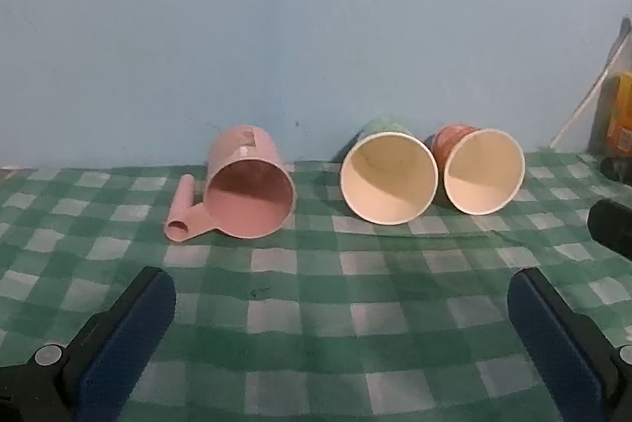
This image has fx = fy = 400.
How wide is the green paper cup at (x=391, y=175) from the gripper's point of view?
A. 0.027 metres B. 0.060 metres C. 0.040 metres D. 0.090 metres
D. 0.090 metres
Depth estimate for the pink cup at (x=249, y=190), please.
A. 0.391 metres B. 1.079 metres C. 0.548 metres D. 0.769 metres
A. 0.391 metres
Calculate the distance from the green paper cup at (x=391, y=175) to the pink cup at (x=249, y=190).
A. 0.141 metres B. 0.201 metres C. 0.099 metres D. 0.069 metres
A. 0.141 metres
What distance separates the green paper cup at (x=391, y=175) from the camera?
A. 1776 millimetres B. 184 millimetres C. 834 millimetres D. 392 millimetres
D. 392 millimetres
